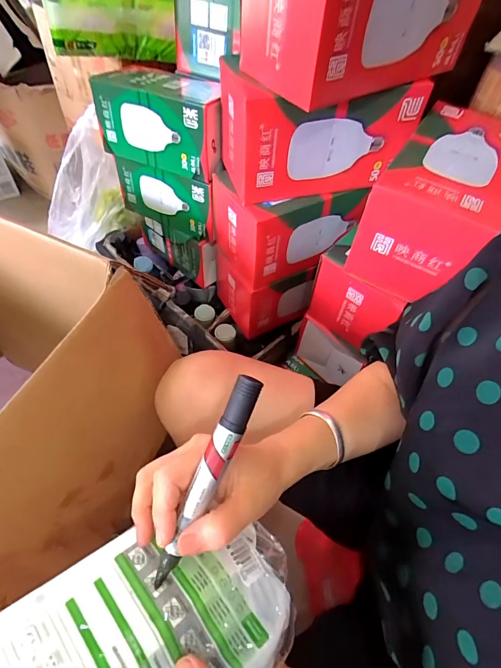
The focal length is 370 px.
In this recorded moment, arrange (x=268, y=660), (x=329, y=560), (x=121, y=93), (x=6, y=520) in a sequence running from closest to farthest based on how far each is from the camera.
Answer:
(x=268, y=660)
(x=6, y=520)
(x=121, y=93)
(x=329, y=560)

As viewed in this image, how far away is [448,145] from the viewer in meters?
0.417

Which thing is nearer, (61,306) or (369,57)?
(369,57)

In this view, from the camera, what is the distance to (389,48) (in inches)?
14.59

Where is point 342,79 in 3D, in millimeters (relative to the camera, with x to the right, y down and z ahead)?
(92, -253, 364)

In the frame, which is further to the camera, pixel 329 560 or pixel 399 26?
pixel 329 560

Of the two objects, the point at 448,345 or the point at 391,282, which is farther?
the point at 391,282

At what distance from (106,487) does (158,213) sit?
447mm

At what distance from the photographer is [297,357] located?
69.2 cm

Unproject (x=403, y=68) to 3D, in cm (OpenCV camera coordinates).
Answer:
(16.9, -29.3, 40.3)

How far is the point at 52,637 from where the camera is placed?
21.4 centimetres

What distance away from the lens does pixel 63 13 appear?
1.766 ft

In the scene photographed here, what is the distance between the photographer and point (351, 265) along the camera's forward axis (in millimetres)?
465

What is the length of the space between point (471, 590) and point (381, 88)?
472mm

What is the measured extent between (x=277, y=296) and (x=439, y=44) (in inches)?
14.63

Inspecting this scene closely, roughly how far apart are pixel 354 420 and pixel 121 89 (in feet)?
1.739

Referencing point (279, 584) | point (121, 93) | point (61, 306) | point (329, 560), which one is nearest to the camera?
point (279, 584)

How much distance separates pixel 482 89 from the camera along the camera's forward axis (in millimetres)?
486

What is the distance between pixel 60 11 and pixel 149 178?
25.7 cm

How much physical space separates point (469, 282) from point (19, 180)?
139.6 cm

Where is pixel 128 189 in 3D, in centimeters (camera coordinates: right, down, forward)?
(-21.3, -25.3, 63.9)

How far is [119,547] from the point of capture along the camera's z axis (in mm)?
261

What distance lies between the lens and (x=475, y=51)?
1.668ft
